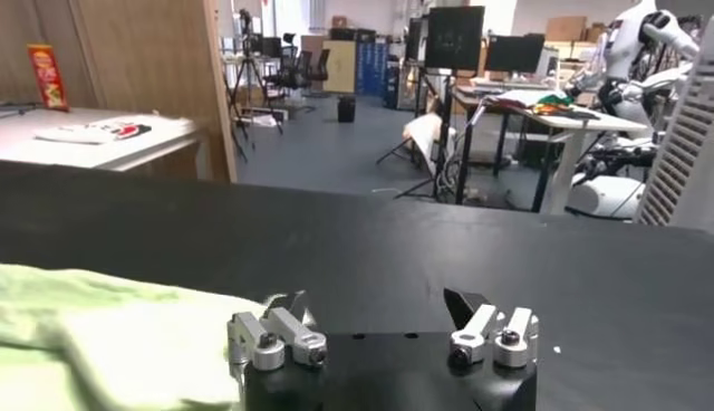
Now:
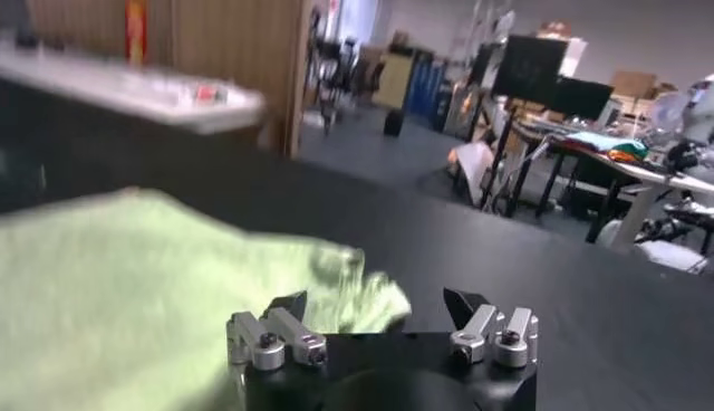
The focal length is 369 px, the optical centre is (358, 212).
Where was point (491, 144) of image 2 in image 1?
[440, 113]
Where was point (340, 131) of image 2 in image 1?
[294, 126]
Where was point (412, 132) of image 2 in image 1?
[366, 114]
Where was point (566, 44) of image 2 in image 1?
[482, 8]
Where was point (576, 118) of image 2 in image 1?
[515, 74]
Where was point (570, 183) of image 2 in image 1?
[521, 137]
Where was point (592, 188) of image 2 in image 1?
[542, 137]
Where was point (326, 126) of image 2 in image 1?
[279, 124]
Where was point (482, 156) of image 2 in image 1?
[433, 127]
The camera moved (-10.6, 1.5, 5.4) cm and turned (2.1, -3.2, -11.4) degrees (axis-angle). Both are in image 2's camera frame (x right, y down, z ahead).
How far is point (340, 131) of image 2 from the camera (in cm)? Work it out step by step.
Same point in image 1: (294, 126)
Lens distortion: small
Without the rotation = (294, 126) rotated by (-2.1, 3.2, 11.4) degrees = (332, 132)
Parallax in x = 332 − 340 = -8 px, too small to triangulate
Estimated depth ≈ 479.1 cm
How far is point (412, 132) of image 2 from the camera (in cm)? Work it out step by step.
Same point in image 1: (366, 114)
Lens distortion: small
Without the rotation = (366, 114) rotated by (-2.1, 3.2, 11.4) degrees = (404, 133)
Parallax in x = 404 − 412 = -8 px, too small to triangulate
Estimated depth ≈ 569.9 cm
